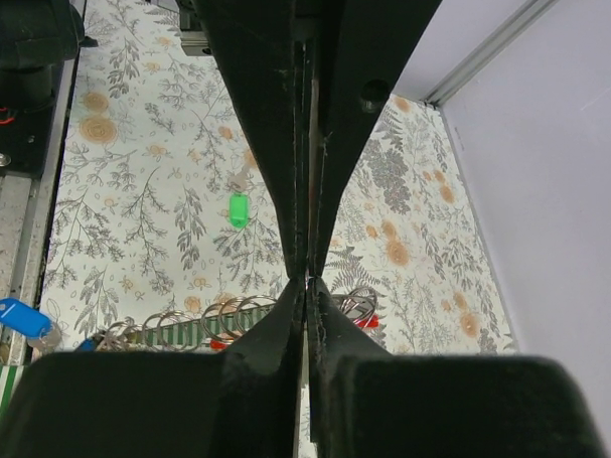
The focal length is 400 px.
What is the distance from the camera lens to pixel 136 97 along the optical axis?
1.668 feet

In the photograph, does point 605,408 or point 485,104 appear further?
point 485,104

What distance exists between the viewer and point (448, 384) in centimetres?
3.2

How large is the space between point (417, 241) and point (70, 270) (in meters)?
0.50

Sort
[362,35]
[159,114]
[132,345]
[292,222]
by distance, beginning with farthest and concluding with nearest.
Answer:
1. [159,114]
2. [132,345]
3. [292,222]
4. [362,35]

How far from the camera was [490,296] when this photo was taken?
0.70 meters

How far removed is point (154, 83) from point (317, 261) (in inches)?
19.17

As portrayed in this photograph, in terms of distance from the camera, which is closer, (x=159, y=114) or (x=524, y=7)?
(x=159, y=114)

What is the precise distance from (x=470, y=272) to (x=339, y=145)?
0.67 m

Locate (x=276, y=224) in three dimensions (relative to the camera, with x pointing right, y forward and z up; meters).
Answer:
(-0.039, 0.532, 0.005)

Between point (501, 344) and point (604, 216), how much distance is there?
262 millimetres

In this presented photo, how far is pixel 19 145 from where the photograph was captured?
1.319 ft

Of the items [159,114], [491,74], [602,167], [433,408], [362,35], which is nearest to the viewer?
[433,408]

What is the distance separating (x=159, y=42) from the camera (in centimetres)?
56.8

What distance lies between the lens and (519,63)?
772mm

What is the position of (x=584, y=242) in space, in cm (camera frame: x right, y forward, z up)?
(45.7, 63.4, -2.1)

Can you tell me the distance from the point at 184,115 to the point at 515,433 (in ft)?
1.84

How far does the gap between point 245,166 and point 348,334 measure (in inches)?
18.97

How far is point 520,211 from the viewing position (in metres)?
0.74

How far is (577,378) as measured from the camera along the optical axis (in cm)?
61.9

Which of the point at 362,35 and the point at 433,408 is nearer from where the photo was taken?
the point at 433,408

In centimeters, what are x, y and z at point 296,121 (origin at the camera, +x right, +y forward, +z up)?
(-0.2, 10.7, 2.9)

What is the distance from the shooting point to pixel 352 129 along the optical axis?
0.356 ft
